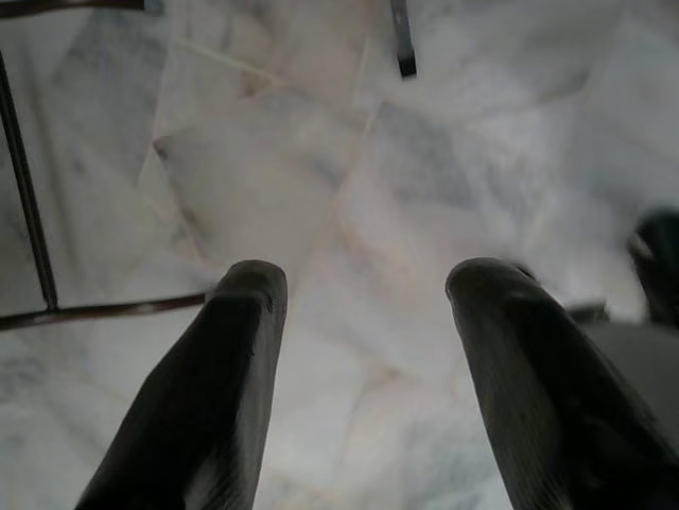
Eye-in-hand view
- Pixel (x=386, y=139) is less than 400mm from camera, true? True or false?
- False.
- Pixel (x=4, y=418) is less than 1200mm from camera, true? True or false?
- True.
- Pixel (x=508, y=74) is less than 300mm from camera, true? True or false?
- False.
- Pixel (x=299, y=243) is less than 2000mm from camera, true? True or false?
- True.
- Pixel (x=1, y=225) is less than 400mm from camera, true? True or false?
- False.
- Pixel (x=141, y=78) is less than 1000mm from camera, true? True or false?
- True.
